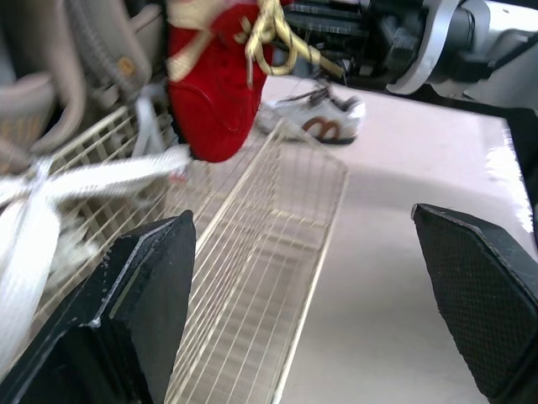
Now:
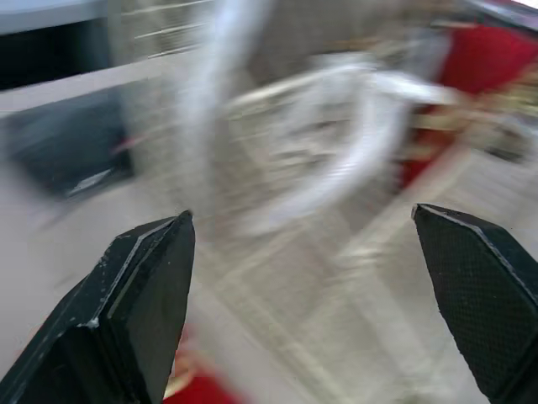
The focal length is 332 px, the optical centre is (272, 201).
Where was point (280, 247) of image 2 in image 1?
hidden
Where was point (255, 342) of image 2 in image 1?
out of view
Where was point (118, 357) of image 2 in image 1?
on the gripper
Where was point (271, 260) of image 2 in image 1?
hidden
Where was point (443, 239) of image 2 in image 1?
on the gripper
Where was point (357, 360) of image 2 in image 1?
out of view
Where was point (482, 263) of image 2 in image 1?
on the gripper
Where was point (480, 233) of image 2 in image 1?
on the gripper
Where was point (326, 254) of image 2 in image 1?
hidden
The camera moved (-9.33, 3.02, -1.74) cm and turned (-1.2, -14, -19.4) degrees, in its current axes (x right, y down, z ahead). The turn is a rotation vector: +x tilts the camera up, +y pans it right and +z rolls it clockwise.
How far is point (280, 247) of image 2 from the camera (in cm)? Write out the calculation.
Match in image 1: hidden, so can't triangulate
Depth by eye ≈ 31.0 cm
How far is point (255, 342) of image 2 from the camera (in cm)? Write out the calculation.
Match in image 1: out of view, so can't triangulate
Depth by eye ≈ 24.4 cm
